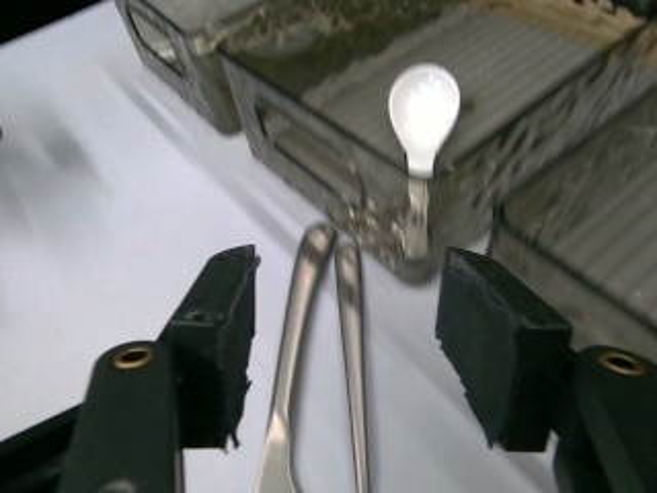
The vector from the knife at (354,339) to pixel (368,50) has a length of two hundred twenty-five millimetres.
Between pixel (345,56) and the fork at (294,339), the one that comes first in depth is the fork at (294,339).
The distance from the camera to pixel (616,185) comes out to two hundred forty-two millimetres.
Pixel (249,103) appears at a camera distance of two hundred forty millimetres.
Seen from the camera, pixel (109,56) lies at a depth of three hundred ninety-nine millimetres.
